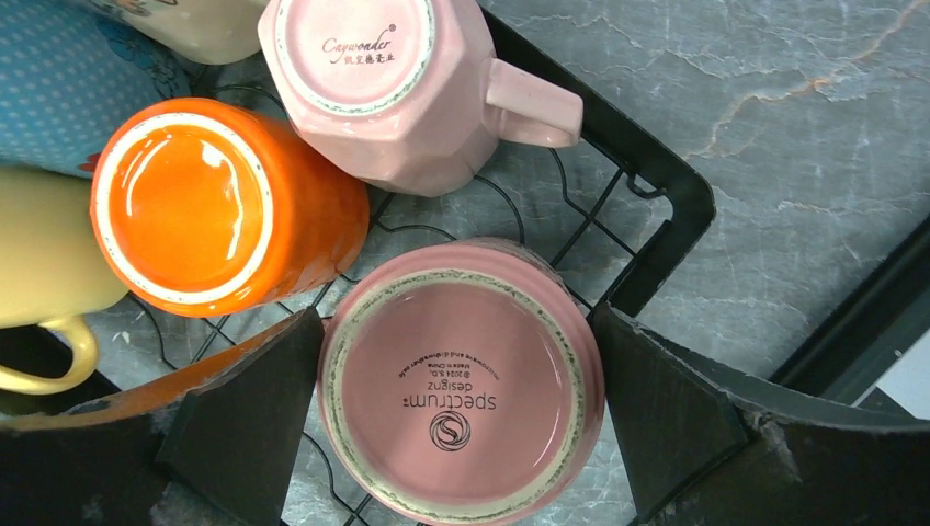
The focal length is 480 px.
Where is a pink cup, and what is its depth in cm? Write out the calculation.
Position in the image: (460, 389)
Edges: (323, 413), (599, 360)
Span in the image = √((599 − 323)² + (413 − 360)²) = 281 px
True span ≈ 7.9 cm
Distance = focal length × true span / span in the image = 480 × 7.9 / 281 = 13.5 cm
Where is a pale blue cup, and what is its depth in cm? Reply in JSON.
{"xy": [86, 70], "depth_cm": 19.8}
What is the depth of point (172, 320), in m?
0.295
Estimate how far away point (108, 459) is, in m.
0.059
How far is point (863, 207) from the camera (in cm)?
25.3
